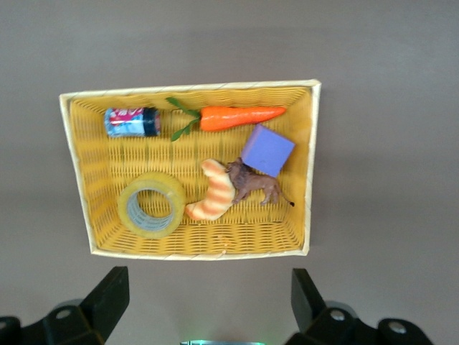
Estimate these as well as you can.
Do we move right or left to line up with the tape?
Relative to the gripper, the tape is on the left.
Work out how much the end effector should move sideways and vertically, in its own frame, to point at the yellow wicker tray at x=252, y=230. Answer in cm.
To line the gripper up with the yellow wicker tray at x=252, y=230 in its own frame, it should move 5.5 cm right and 8.8 cm down.
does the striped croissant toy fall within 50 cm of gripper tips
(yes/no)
yes
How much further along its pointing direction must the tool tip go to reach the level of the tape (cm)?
Counting only the direction the gripper points, the tape is ahead of the jaw tips by 32.9 cm.
